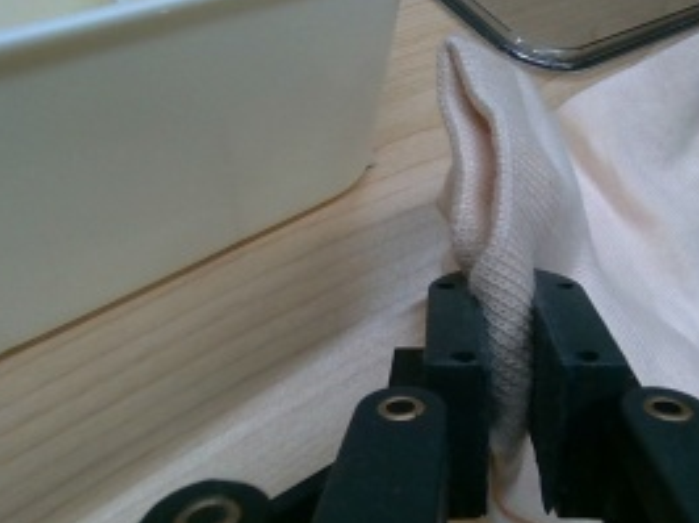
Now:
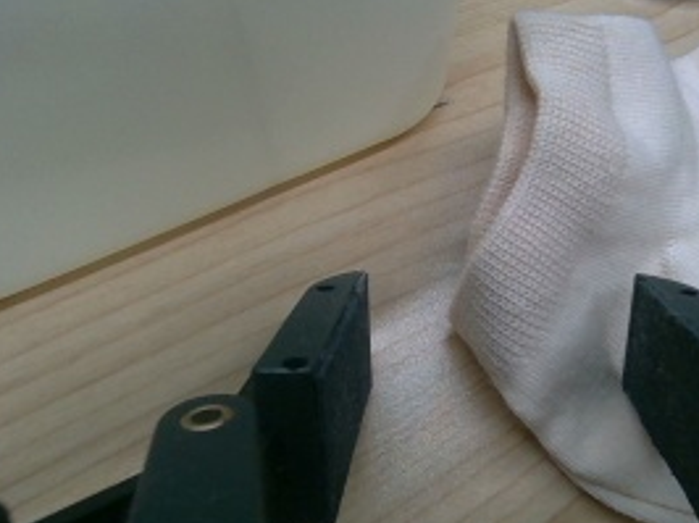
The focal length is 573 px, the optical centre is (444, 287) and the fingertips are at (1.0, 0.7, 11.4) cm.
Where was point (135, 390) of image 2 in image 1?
[137, 414]
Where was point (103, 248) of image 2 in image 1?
[101, 299]
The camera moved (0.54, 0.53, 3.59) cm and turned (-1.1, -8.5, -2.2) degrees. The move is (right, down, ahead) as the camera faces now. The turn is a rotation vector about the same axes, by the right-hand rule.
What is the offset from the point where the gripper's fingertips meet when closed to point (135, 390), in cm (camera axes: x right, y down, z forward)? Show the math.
Match in image 1: (137, 414)
Lens distortion: small
Without the rotation = (137, 414) rotated by (1.1, 8.5, 2.2) degrees = (236, 385)
Shift in x = 236 - 135 = 101 px
Pixels from centre = 236 - 444 = -208 px
Depth = (focal length * move right - pixels from centre * move ahead) / shift = (573 * 0.54 - (-208) * 3.59) / 101 = (309.42 - (-746.72)) / 101 = 1056.14 / 101 = 10.5 cm
Right of the camera = (x - centre x) * depth / focal length = (135 - 444) * 10.5 / 573 = -5.7 cm
Down from the camera = (y - centre y) * depth / focal length = (390 - 287) * 10.5 / 573 = 1.9 cm
Offset = (right, down, depth) - fingertips = (-5.7, 1.9, 10.5) - (1.0, 0.7, 11.4) = (-6.7, 1.2, -0.9) cm
Between the fingers? no
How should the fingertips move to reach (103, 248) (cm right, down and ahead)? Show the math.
Match in image 1: (101, 299)
Lens distortion: small
Without the rotation = (101, 299) rotated by (1.1, 8.5, 2.2) degrees = (208, 277)
Shift in x = 208 - 103 = 105 px
Pixels from centre = 208 - 444 = -236 px
Depth = (focal length * move right - pixels from centre * move ahead) / shift = (573 * 0.54 - (-236) * 3.59) / 105 = (309.42 - (-847.24)) / 105 = 1156.66 / 105 = 11.0 cm
Right of the camera = (x - centre x) * depth / focal length = (103 - 444) * 11.0 / 573 = -6.5 cm
Down from the camera = (y - centre y) * depth / focal length = (248 - 287) * 11.0 / 573 = -0.7 cm
Offset = (right, down, depth) - fingertips = (-6.5, -0.7, 11.0) - (1.0, 0.7, 11.4) = (-7.5, -1.4, -0.4) cm
Between the fingers? no
